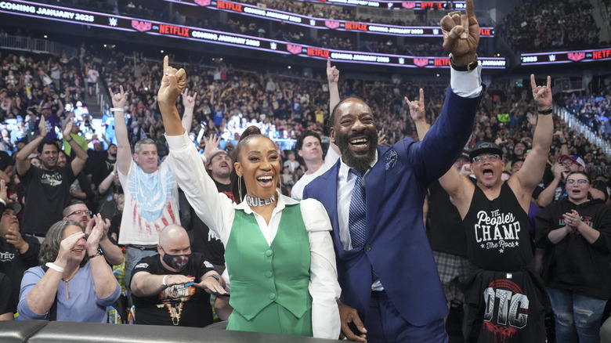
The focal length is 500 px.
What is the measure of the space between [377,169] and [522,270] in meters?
1.70

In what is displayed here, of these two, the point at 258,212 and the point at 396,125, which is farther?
the point at 396,125

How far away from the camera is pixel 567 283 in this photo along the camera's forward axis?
3.86m

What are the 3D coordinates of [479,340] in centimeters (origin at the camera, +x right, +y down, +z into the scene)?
(114, 110, 327)

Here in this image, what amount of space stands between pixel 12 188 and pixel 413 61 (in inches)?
816

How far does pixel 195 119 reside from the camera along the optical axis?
14211mm

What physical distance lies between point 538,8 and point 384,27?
7948 millimetres

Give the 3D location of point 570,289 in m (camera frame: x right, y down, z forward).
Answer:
(2.03, 0.90, 3.83)

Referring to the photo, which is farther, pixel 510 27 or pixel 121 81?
pixel 510 27

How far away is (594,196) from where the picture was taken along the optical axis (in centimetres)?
455

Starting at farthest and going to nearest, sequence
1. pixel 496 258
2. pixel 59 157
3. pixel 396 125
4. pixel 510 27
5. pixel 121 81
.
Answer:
pixel 510 27 → pixel 396 125 → pixel 121 81 → pixel 59 157 → pixel 496 258

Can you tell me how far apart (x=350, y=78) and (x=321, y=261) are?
2319 cm

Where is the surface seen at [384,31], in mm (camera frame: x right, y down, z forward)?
(3846, -6831, 24422)

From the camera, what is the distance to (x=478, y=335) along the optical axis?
11.2 ft

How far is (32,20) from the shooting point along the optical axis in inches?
656

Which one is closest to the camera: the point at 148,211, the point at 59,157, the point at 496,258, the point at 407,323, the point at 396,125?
the point at 407,323

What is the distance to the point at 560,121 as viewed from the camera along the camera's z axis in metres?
19.0

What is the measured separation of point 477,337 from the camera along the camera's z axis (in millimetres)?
3430

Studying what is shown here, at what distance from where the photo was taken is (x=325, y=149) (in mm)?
11125

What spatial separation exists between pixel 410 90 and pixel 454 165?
65.1 feet

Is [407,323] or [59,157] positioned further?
[59,157]

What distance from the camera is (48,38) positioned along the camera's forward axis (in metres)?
17.7

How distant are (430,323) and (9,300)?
273 centimetres
